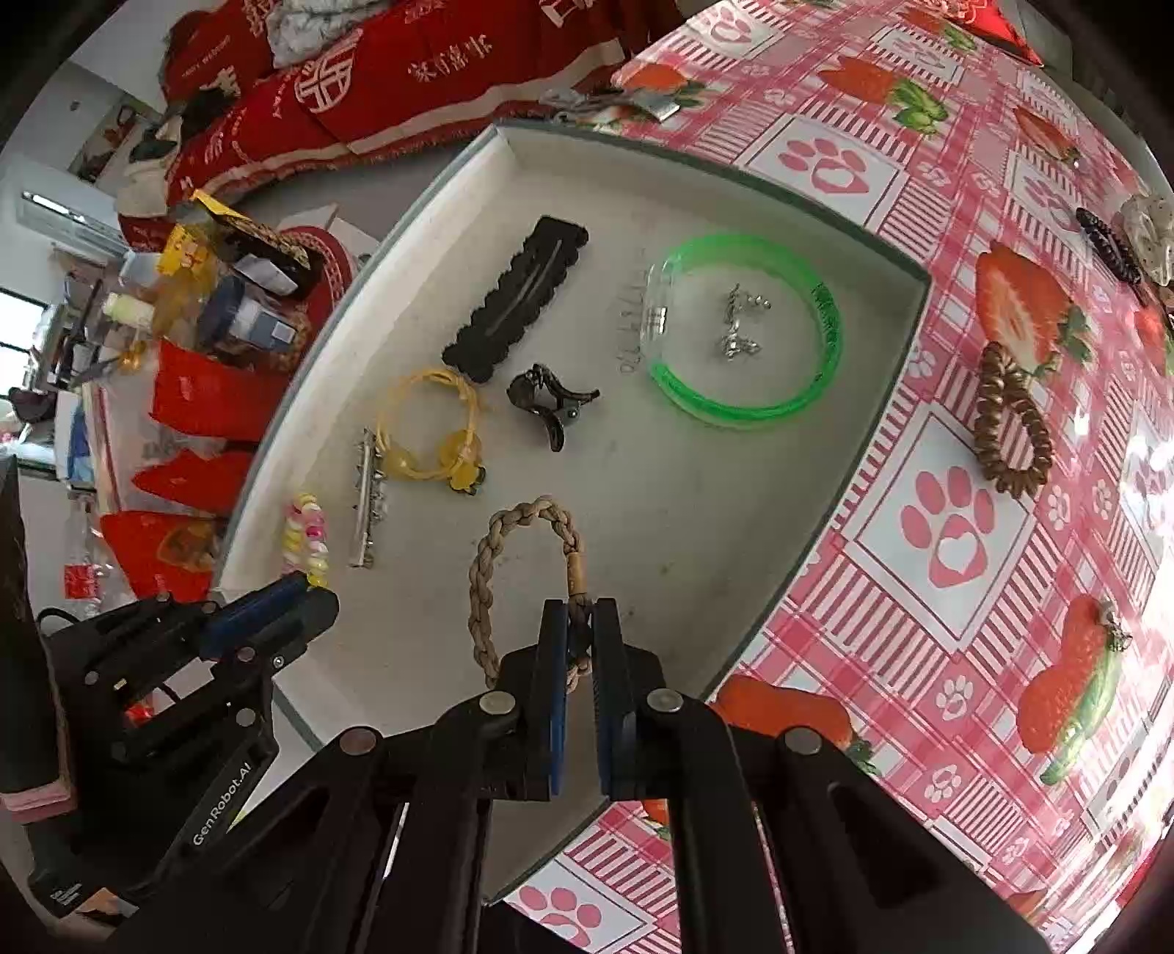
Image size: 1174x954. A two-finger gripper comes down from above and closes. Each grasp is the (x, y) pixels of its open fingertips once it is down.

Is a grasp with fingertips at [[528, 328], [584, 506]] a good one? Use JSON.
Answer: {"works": false, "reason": "blocked"}

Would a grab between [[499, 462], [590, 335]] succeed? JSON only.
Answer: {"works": true}

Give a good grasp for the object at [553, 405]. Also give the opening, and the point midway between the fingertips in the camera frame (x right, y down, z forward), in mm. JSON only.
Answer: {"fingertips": [[506, 457], [591, 348]], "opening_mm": 53, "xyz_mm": [-10, -37, 167]}

